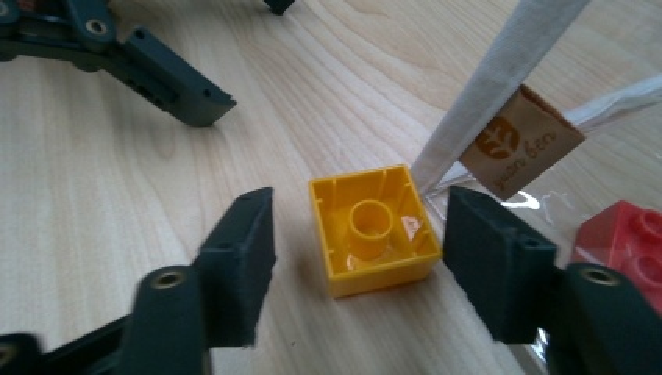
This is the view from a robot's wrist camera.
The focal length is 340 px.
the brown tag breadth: 0.018 m
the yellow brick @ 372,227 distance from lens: 0.099 m
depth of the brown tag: 0.083 m
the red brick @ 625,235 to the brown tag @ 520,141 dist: 0.049 m
